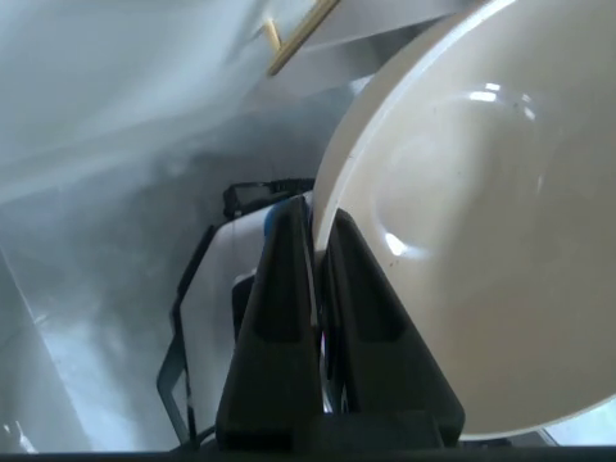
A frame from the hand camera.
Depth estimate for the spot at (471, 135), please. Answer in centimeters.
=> 19 centimeters or so.
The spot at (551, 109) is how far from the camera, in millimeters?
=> 182 millimeters.
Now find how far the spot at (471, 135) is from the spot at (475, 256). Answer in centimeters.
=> Best guess: 6 centimeters.
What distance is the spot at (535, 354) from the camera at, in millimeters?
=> It's roughly 187 millimeters from the lens.
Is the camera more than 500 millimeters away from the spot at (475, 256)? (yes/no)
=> no
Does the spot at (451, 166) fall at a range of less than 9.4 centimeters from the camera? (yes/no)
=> no
